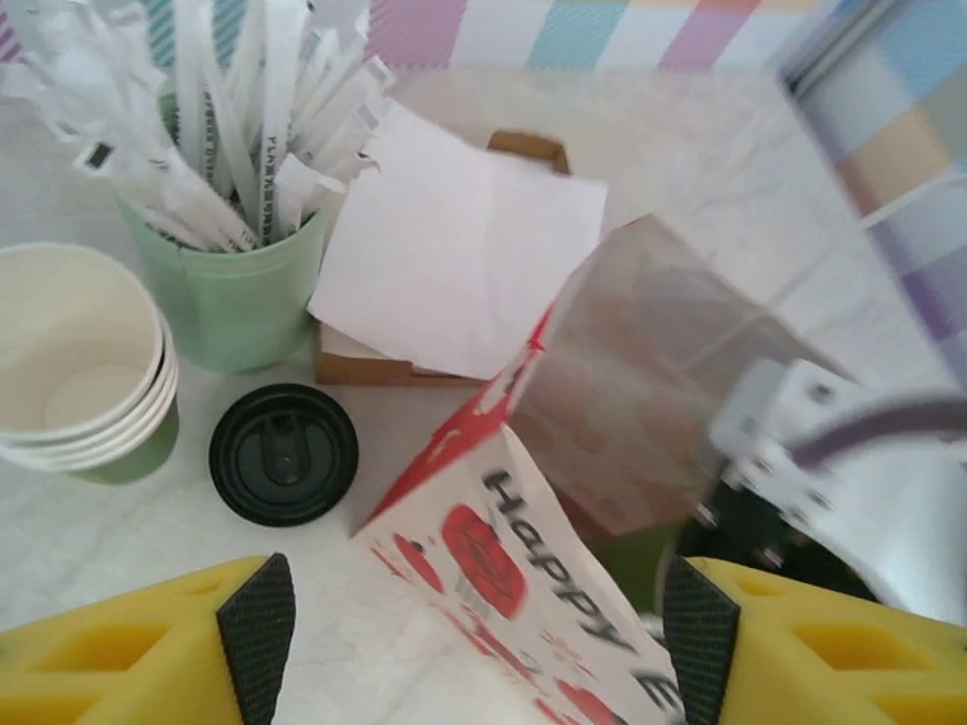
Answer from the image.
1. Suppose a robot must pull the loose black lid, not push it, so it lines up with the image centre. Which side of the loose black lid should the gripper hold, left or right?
right
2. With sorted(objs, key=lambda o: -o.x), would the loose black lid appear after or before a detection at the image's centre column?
after
